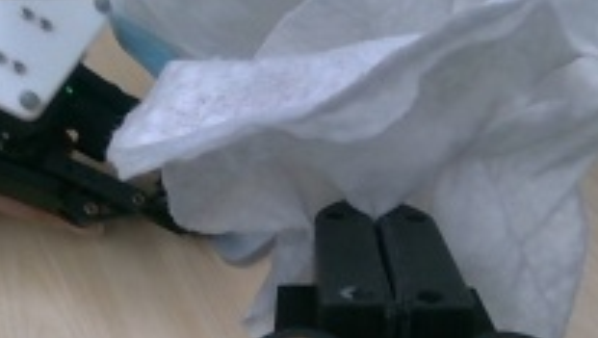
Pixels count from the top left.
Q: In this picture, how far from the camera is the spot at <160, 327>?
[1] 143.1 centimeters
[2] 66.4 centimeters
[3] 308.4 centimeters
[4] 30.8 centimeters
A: [4] 30.8 centimeters
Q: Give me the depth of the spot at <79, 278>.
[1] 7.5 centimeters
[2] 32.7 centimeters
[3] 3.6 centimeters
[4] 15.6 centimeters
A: [2] 32.7 centimeters
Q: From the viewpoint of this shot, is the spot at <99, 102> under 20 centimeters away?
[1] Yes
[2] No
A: [2] No
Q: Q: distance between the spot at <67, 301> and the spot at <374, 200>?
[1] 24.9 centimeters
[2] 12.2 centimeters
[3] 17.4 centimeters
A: [1] 24.9 centimeters
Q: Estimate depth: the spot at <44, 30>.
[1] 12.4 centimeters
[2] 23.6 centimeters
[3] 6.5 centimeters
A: [2] 23.6 centimeters
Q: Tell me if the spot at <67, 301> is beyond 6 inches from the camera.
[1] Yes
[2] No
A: [1] Yes
